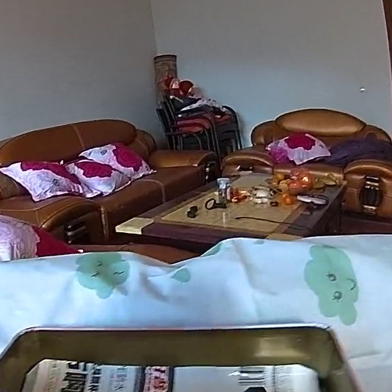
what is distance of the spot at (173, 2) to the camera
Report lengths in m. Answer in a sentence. It's 4.47 m away.
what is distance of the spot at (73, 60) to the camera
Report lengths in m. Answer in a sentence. It's 3.48 m away.
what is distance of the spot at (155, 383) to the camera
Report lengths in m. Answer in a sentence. It's 0.24 m away.
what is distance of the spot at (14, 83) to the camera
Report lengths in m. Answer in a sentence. It's 2.90 m away.
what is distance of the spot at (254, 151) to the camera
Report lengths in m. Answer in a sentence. It's 3.73 m away.
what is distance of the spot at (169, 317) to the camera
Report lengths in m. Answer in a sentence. It's 0.27 m away.
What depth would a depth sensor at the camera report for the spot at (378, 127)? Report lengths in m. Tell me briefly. Roughly 3.96 m.
